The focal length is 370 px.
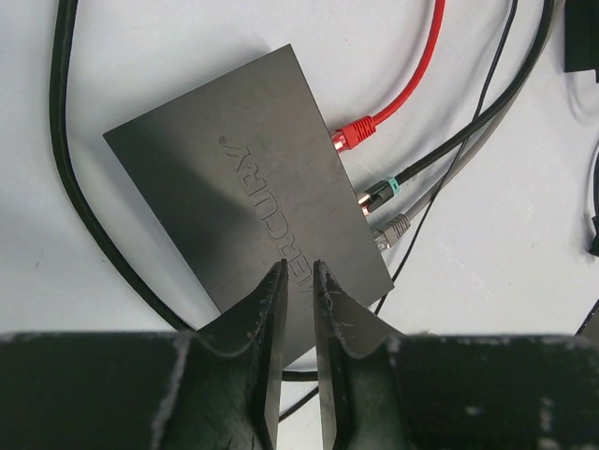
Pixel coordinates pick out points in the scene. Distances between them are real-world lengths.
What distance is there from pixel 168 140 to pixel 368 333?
0.435 ft

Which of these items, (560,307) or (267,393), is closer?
(267,393)

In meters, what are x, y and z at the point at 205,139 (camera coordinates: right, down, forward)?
(-0.046, -0.042, 0.174)

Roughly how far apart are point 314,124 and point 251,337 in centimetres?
14.0

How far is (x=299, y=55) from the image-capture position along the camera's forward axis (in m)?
0.20

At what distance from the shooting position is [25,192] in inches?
6.62

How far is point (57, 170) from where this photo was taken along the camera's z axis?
0.17 meters

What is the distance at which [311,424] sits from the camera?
26.0 cm

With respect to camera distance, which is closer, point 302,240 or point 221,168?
point 221,168

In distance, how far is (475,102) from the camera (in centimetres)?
25.8

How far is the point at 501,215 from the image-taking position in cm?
29.3

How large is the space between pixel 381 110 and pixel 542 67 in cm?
15.0

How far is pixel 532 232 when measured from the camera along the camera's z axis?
0.31 metres

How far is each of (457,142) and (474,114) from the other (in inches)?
1.61

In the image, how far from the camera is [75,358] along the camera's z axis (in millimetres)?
33

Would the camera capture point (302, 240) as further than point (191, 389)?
Yes

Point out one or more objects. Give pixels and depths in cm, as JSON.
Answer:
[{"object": "switch", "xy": [243, 178], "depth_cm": 18.4}]

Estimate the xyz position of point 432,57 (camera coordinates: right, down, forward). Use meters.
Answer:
(0.085, -0.111, 0.238)
